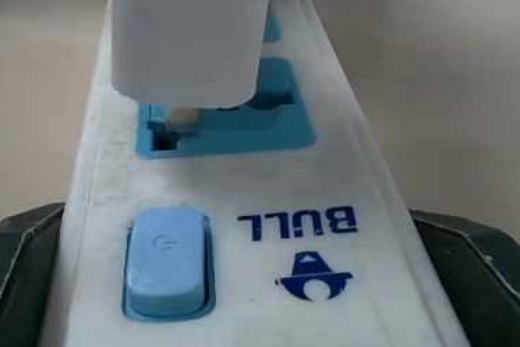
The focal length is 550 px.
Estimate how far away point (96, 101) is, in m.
0.107
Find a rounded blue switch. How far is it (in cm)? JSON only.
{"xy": [167, 241], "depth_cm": 7.6}
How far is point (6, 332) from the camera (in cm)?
6.0
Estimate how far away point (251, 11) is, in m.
0.075
